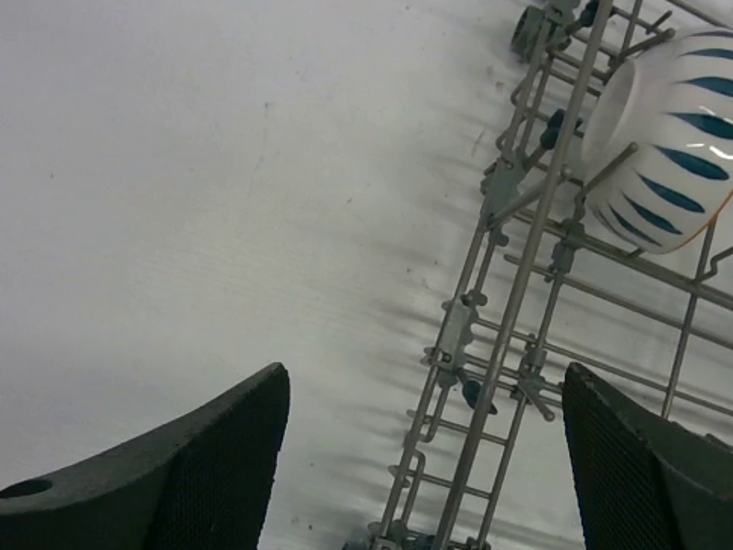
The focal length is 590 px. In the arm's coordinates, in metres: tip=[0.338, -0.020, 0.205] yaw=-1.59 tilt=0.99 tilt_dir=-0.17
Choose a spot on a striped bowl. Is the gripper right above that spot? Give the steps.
Striped bowl: pixel (685, 137)
Going straight down, the gripper lands at: (350, 394)
Error right in the image ≈ 0.126 m
Error up in the image ≈ 0.110 m
Image right, in the arm's axes = (cos(yaw), sin(yaw)) = (cos(-1.59), sin(-1.59)) = (-0.019, -1.000)
Image up, in the arm's axes = (-sin(yaw), cos(yaw)) = (1.000, -0.019)
Move = error right * image right + error up * image up = 0.126 * (-0.019, -1.000) + 0.110 * (1.000, -0.019) = (0.108, -0.128) m
Goal = tip + move = (0.338, -0.020) + (0.108, -0.128) = (0.446, -0.148) m
Distance to move = sqrt(0.108^2 + (-0.128)^2) = 0.167 m
Lined up (within 0.02 m)? 0.167 >= 0.02, so no
